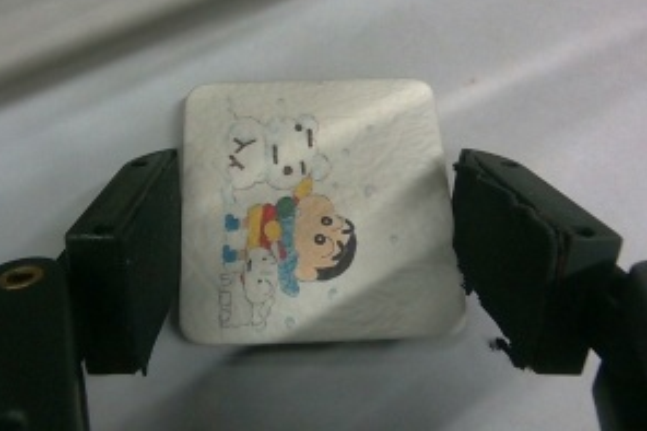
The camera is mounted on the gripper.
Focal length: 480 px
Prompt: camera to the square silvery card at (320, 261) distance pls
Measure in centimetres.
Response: 8.7 centimetres.

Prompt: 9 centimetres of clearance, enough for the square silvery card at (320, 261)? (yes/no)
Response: Yes.

